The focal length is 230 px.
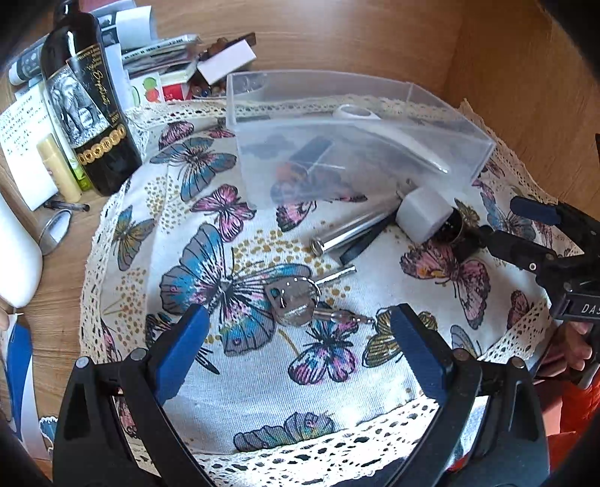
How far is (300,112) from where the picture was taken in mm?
284

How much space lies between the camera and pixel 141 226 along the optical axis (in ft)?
0.51

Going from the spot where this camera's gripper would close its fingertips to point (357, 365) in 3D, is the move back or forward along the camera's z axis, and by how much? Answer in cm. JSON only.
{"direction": "back", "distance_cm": 1.8}

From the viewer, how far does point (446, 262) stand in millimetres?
158

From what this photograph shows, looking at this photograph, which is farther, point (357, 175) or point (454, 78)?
point (454, 78)

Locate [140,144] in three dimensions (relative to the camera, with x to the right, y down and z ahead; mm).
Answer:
(-198, -122, 217)

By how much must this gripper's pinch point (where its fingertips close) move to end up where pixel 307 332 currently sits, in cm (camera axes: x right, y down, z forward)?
(0.4, 1.7, -0.7)

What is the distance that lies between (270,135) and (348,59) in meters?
0.33

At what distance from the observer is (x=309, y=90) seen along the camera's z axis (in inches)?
10.09

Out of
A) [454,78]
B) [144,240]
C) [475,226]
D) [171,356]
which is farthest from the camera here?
[454,78]

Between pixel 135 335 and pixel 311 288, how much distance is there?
11.4 cm

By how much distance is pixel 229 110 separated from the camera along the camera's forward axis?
4.88 inches

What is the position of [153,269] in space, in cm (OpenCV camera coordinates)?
(-9.9, 1.8, 13.3)

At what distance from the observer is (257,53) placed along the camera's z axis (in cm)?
26.5

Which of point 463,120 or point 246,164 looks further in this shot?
point 463,120

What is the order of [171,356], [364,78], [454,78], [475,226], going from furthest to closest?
1. [454,78]
2. [364,78]
3. [475,226]
4. [171,356]

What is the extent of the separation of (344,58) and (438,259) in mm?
365

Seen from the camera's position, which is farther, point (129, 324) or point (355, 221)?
point (355, 221)

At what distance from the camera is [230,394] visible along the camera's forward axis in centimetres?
9.8

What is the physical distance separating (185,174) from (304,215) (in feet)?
0.39

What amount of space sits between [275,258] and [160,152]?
0.18m

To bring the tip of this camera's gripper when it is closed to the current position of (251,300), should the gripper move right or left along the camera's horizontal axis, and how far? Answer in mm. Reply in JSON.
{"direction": "left", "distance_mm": 29}

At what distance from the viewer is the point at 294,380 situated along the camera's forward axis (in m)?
0.10

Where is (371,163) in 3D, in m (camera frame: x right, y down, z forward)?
(0.053, -0.059, 0.159)

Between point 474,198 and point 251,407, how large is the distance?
0.30 meters

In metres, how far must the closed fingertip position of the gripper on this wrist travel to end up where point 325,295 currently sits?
0.02

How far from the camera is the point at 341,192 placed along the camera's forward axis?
0.18 meters
